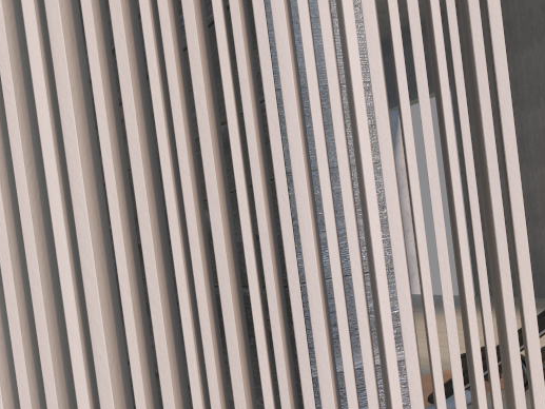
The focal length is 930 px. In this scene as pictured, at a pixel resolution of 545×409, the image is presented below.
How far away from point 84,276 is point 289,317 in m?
0.75

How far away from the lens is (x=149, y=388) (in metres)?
1.04

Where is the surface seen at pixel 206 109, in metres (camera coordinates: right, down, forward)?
(-0.07, -0.11, 1.07)

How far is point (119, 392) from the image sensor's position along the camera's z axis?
3.37 ft

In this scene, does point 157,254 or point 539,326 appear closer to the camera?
point 157,254

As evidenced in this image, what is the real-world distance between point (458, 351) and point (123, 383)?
1.36 ft

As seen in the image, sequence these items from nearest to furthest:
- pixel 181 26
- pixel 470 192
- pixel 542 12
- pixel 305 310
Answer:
pixel 470 192, pixel 305 310, pixel 181 26, pixel 542 12

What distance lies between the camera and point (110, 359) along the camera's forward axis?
3.33 ft

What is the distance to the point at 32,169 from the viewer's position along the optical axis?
3.33ft

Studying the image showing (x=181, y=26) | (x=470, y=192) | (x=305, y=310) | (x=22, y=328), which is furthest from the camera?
(x=181, y=26)

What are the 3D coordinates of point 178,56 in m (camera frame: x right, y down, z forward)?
(-0.11, -0.17, 1.08)

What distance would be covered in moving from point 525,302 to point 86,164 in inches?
22.8

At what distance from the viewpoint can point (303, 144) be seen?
111cm

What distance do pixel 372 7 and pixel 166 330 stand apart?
46 centimetres

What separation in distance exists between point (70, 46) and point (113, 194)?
0.17 m

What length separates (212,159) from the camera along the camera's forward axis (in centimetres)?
107

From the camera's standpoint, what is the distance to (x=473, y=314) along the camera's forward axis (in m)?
1.16

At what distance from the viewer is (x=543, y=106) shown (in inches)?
308

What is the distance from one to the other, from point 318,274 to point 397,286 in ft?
0.35

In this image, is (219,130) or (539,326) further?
(539,326)

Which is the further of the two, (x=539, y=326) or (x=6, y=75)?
(x=539, y=326)

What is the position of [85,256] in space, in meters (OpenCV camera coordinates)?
(-0.20, 0.06, 1.01)

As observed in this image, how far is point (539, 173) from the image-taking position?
26.1 feet
